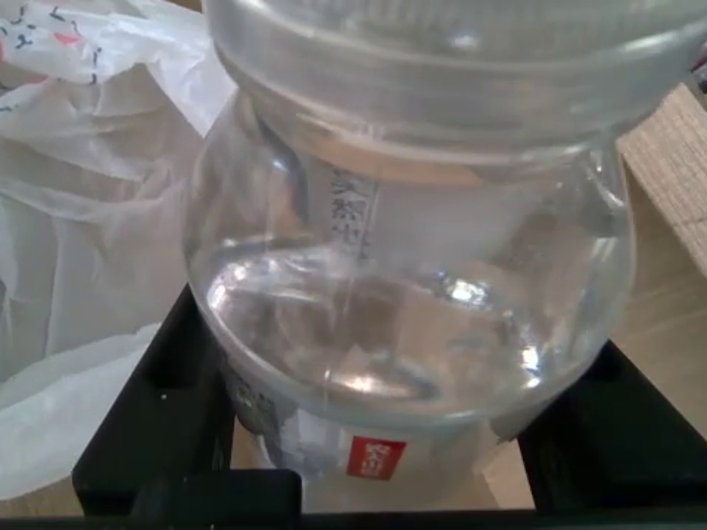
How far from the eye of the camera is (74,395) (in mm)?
159

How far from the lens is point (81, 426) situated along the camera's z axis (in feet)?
0.534

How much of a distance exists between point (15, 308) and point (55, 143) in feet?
0.354

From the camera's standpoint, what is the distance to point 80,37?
9.60 inches

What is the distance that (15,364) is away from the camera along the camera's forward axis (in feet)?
0.723

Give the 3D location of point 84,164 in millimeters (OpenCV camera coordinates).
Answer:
(-168, -63, 289)

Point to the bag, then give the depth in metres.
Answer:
[11,251], 0.241 metres

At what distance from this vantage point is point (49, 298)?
0.244 m

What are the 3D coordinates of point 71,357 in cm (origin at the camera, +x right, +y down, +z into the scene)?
(-13.5, 4.4, 22.1)

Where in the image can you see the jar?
(407,295)

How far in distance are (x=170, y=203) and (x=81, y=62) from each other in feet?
0.310

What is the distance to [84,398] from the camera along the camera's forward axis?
0.529ft

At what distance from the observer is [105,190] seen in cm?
29.0

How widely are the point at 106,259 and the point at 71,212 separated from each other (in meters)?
0.035

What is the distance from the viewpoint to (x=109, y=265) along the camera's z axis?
0.271 m

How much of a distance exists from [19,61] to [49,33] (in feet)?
0.083
